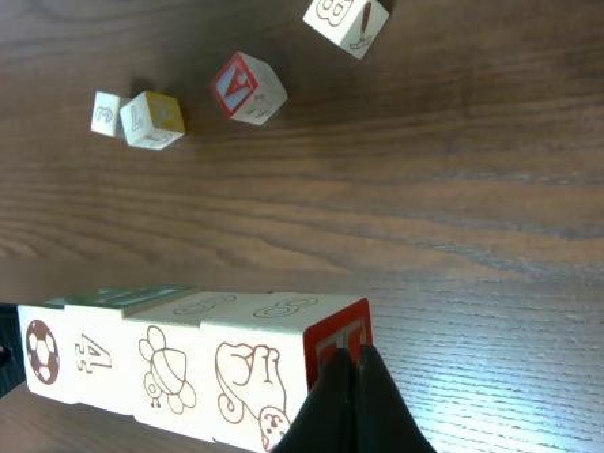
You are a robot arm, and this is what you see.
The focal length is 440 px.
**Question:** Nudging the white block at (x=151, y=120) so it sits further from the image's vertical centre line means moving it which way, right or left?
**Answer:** left

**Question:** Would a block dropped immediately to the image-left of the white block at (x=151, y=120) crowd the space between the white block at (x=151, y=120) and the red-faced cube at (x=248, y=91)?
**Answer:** no

